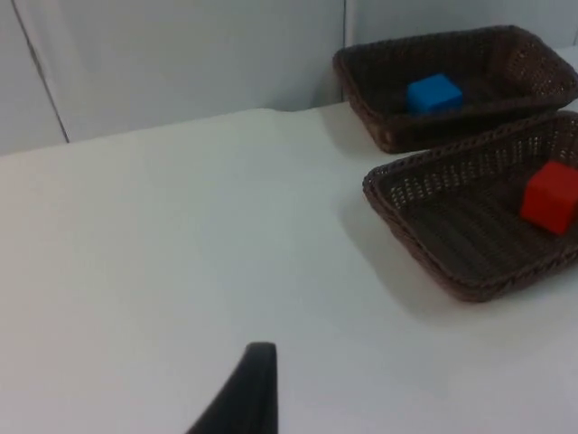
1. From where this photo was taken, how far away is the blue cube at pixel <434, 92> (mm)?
688 millimetres.
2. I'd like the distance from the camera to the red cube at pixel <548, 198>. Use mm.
561 millimetres.
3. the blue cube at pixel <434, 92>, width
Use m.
0.063 metres.
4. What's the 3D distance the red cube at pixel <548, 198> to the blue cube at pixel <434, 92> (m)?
0.204 metres.
